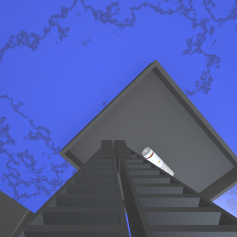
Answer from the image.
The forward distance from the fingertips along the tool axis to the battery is 4.3 centimeters.
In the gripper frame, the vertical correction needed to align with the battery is 4.0 centimeters down.
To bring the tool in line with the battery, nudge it right.
